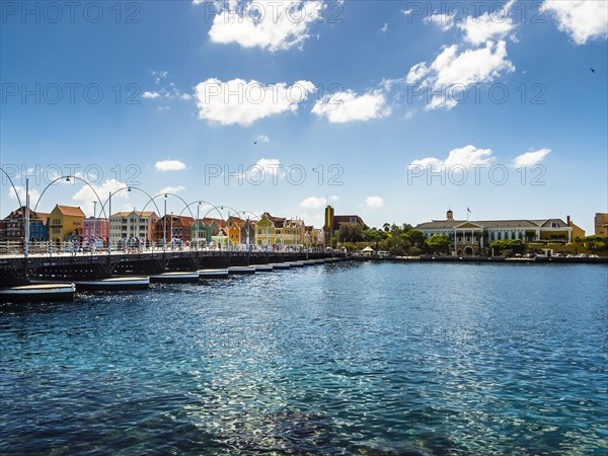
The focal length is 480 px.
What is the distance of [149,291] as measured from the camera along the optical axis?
61.6 metres

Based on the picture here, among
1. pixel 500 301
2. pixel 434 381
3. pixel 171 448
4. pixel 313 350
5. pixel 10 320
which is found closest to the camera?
pixel 171 448

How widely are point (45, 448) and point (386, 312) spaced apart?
35181mm

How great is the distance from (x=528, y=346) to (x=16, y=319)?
37562 mm

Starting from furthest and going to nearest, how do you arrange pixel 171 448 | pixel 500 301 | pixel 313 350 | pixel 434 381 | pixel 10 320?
pixel 500 301
pixel 10 320
pixel 313 350
pixel 434 381
pixel 171 448

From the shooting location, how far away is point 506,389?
2145 cm

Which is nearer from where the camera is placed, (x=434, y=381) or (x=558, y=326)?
(x=434, y=381)

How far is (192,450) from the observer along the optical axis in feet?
48.4

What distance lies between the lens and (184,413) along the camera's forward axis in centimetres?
1767

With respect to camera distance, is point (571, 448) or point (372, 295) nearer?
point (571, 448)

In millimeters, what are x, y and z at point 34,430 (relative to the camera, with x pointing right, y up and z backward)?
(-8875, -6668, -15930)

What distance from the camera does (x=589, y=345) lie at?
31781 millimetres

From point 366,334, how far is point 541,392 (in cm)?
1432

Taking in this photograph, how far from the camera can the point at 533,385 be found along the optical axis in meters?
22.1

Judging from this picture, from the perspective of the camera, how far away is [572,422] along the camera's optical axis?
1788 cm

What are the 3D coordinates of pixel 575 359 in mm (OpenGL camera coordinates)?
(15471, -7490, -27562)

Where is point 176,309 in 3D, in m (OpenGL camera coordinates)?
(-12.07, -7.74, -45.84)

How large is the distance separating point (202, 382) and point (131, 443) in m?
6.63

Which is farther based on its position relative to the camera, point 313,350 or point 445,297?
point 445,297

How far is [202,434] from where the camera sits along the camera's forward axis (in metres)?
15.9

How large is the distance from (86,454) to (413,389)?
13195 mm

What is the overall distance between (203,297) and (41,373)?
34.4m

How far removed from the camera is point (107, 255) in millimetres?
61094
